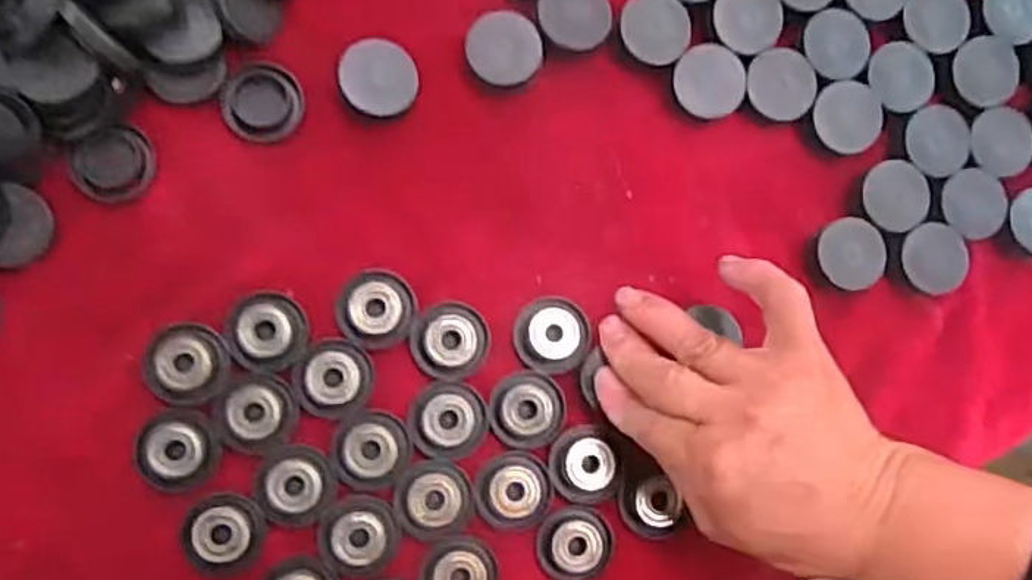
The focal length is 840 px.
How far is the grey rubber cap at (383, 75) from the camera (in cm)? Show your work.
Edge pixels: (378, 38), (378, 122)
True size ≈ 3.5 cm
Size in pixels = 122 − 38 = 84 px
Depth = focal length × true size / size in pixels = 840 × 3.5 / 84 = 35.0 cm
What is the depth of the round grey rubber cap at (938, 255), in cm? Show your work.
Edge pixels: (933, 221), (933, 297)
True size ≈ 3.5 cm
Size in pixels = 297 − 221 = 76 px
Depth = focal length × true size / size in pixels = 840 × 3.5 / 76 = 38.7 cm
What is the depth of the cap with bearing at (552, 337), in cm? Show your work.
Edge pixels: (513, 339), (591, 339)
True size ≈ 3.4 cm
Size in pixels = 591 − 513 = 78 px
Depth = focal length × true size / size in pixels = 840 × 3.4 / 78 = 36.6 cm
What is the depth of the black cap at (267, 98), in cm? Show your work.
Edge pixels: (219, 103), (305, 103)
True size ≈ 3.6 cm
Size in pixels = 305 − 219 = 86 px
Depth = focal length × true size / size in pixels = 840 × 3.6 / 86 = 35.2 cm
